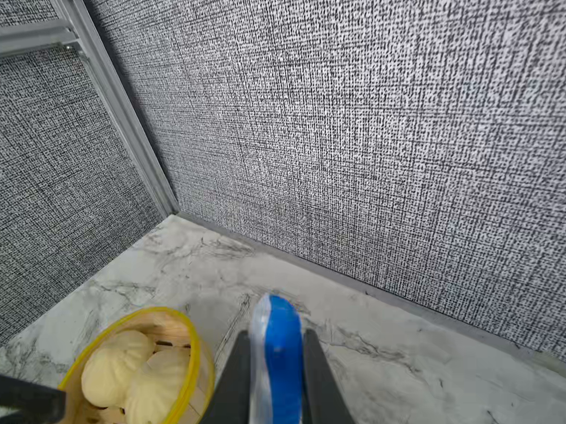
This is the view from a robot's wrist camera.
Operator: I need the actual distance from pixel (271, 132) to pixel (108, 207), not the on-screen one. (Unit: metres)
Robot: 0.452 metres
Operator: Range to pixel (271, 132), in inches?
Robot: 14.3 inches
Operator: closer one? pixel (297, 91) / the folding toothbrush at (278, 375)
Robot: the folding toothbrush at (278, 375)
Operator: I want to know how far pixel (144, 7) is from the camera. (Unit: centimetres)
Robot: 36.8 centimetres
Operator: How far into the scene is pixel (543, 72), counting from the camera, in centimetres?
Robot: 18.7 centimetres
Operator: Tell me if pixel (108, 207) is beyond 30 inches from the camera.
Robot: nope
